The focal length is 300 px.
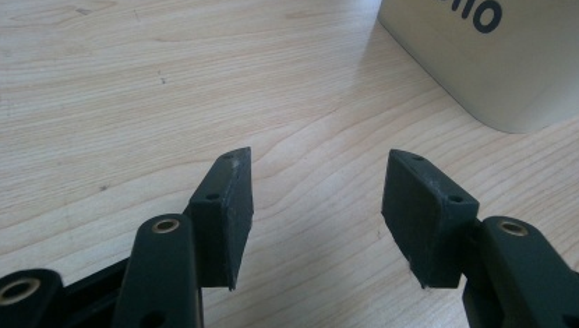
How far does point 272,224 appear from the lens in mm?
130

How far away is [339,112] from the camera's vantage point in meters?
0.170

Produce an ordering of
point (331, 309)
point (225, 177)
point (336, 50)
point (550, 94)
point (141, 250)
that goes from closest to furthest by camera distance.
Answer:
point (141, 250)
point (225, 177)
point (331, 309)
point (550, 94)
point (336, 50)

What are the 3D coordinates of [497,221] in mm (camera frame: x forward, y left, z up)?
(68, -47, -13)

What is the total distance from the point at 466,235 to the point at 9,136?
0.631 ft

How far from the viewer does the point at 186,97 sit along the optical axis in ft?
0.545

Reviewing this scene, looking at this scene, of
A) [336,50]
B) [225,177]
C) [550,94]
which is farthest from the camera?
[336,50]

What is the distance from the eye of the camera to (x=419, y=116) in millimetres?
173

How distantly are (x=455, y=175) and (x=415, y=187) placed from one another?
0.278 feet

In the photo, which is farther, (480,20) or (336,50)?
(336,50)

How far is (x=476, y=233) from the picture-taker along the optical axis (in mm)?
71

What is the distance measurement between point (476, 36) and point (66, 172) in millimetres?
212

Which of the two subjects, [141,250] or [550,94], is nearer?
[141,250]

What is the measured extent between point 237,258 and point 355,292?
0.185 ft

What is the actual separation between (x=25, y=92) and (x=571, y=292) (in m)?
0.223

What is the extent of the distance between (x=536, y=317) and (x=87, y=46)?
23.0cm

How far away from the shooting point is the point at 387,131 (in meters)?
0.165

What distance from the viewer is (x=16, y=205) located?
0.412 feet

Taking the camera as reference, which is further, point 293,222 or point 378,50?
point 378,50

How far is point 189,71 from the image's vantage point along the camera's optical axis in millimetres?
177

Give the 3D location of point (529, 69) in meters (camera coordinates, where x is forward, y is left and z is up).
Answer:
(0.143, -0.115, 0.046)

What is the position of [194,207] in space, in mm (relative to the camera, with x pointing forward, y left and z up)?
(73, 23, -10)

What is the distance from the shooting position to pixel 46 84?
16.3 centimetres
